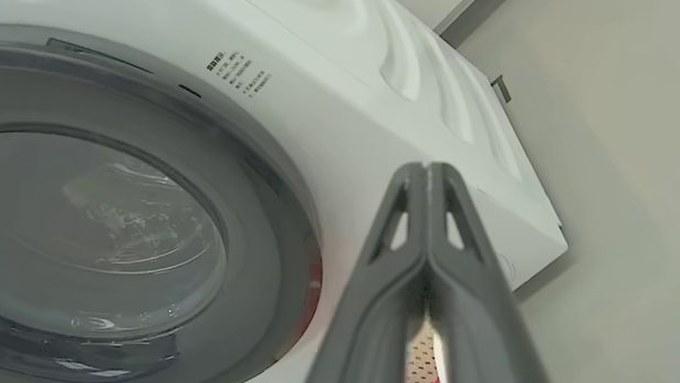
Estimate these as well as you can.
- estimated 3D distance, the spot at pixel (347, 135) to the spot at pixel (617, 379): 0.36 m
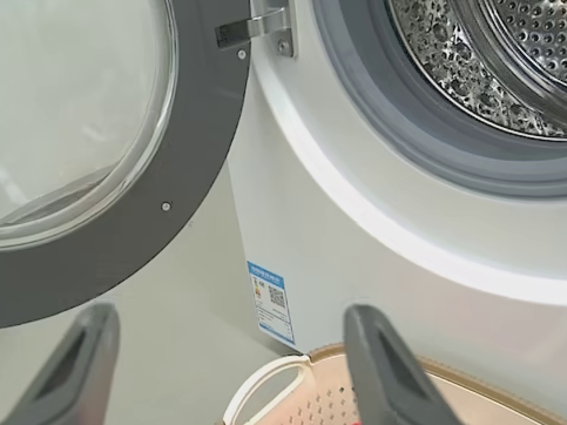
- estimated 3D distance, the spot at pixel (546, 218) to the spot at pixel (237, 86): 0.28 m
